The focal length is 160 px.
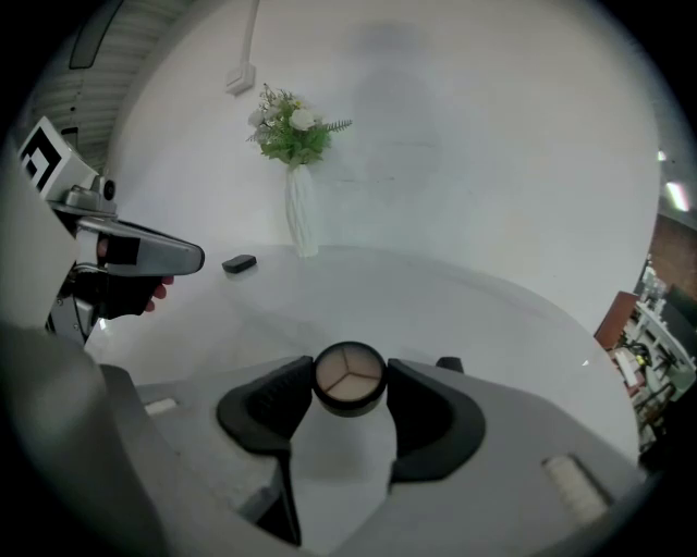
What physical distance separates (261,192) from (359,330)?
1.653 feet

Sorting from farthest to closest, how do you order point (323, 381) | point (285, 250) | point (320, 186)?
point (285, 250), point (320, 186), point (323, 381)

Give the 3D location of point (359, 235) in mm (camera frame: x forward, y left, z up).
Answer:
(442, -23, 115)

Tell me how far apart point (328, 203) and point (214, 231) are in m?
0.526

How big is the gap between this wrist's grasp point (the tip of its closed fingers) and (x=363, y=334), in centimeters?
7.6

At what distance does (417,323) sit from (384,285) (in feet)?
0.318

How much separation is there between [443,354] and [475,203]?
38.0 cm

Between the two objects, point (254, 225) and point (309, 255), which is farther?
point (254, 225)

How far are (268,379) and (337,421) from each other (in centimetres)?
7.6

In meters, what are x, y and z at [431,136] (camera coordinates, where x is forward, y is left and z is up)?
(0.287, -0.184, 0.324)

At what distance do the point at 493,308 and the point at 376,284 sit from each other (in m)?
0.190

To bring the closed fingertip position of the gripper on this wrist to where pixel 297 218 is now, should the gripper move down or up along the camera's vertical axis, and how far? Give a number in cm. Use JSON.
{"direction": "up", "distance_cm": 18.3}

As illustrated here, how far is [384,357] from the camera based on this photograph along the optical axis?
150 mm

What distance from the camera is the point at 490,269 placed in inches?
15.08

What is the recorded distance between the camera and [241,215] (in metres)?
0.493

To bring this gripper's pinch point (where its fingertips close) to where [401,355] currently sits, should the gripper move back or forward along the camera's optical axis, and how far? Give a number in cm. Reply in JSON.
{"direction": "forward", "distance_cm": 4.4}

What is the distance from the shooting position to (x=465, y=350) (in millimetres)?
146

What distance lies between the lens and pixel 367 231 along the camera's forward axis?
0.431 m

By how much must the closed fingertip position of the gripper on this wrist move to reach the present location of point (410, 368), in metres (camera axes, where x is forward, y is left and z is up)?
(-0.025, -0.039, 0.003)

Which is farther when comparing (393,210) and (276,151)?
(393,210)

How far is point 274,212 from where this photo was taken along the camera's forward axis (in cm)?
46.3

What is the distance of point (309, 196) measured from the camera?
33.0cm

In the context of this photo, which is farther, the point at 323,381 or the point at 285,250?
the point at 285,250

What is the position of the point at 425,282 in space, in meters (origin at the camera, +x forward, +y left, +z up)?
(0.277, -0.131, -0.009)

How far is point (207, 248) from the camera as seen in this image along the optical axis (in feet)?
2.000

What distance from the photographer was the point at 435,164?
1.038ft

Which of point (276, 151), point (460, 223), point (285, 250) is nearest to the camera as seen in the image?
point (276, 151)
